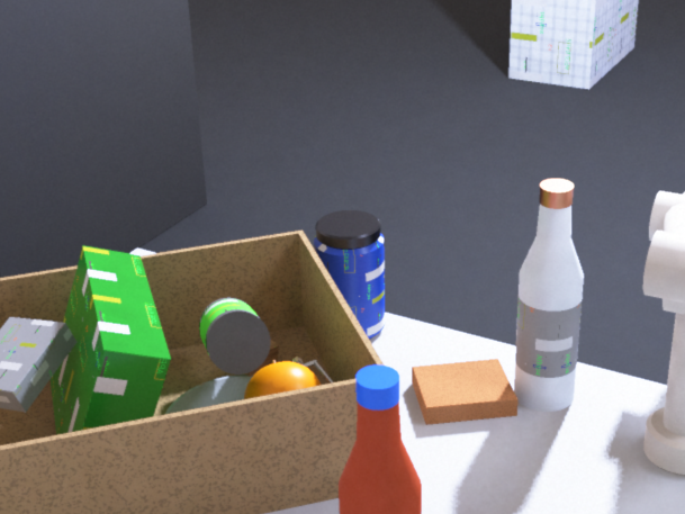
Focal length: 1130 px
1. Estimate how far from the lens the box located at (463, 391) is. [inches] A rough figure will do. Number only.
44
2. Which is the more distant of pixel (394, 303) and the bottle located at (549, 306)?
pixel (394, 303)
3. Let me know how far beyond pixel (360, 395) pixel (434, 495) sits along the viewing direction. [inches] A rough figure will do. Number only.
10
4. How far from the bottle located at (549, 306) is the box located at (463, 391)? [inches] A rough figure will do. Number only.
5
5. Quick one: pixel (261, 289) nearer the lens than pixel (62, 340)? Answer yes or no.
No.
